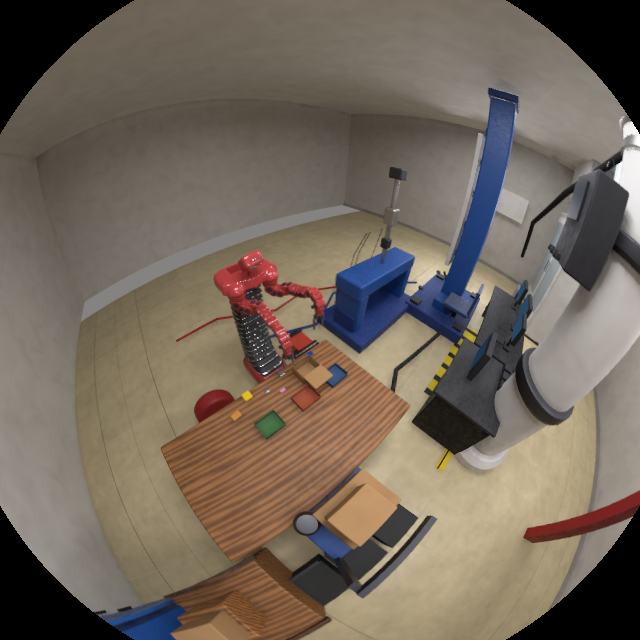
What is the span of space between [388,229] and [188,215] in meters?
5.601

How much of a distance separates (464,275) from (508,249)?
14.382 feet

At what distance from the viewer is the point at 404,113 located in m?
4.875

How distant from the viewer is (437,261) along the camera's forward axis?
5632mm

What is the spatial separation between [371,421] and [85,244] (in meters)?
7.203

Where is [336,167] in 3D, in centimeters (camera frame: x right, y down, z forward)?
(69.2, -639.1, 782.4)

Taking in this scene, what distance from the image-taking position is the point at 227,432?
1.525 metres

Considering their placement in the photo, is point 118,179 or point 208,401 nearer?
point 208,401

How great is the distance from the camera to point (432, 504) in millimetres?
1599

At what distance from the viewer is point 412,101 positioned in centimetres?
345.0

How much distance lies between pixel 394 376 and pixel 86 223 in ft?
24.778

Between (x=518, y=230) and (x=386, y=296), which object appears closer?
(x=386, y=296)

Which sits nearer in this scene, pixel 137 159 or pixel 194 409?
pixel 194 409

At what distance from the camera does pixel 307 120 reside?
18.483 feet

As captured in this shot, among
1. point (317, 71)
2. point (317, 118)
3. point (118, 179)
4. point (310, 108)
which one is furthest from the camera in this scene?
point (317, 118)

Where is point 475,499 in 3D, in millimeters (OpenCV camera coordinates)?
(1809, 2088, 1530)

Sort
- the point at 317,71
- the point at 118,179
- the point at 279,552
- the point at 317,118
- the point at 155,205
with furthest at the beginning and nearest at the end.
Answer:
the point at 317,118, the point at 155,205, the point at 118,179, the point at 317,71, the point at 279,552

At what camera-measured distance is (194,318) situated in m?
3.533

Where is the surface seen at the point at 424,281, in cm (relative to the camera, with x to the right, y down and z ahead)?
(242.8, -89.4, 474.3)

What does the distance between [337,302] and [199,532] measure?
3381 millimetres

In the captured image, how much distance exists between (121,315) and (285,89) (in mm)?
6776

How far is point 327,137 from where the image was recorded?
6.602 metres

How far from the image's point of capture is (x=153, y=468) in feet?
5.490
